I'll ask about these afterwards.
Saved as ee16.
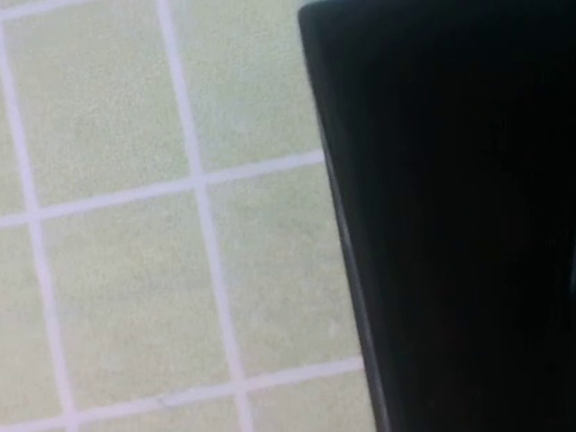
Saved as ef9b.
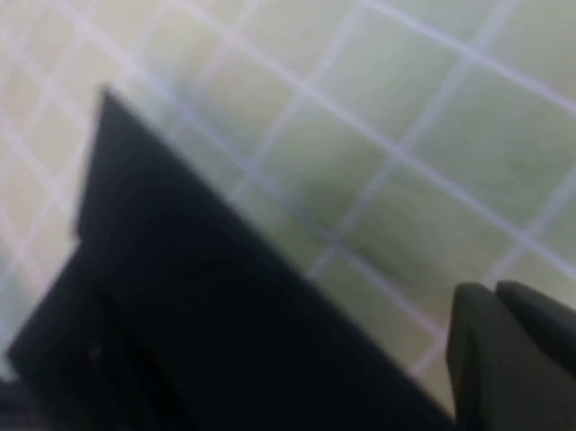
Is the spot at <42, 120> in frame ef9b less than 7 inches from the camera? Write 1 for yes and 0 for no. 0
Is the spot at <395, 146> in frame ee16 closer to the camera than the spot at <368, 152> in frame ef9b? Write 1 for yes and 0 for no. 1
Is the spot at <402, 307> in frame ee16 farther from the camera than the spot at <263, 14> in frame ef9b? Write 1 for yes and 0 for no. 0
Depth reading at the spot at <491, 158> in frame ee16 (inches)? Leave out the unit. 6
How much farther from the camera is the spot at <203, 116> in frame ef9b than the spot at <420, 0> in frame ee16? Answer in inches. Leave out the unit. 3
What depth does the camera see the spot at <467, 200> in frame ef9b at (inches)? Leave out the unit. 7
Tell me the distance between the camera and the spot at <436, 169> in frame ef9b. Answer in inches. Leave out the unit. 7
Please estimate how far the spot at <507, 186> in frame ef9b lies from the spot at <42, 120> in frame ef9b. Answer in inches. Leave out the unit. 10
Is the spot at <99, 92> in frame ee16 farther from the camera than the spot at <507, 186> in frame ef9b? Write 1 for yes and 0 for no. 1
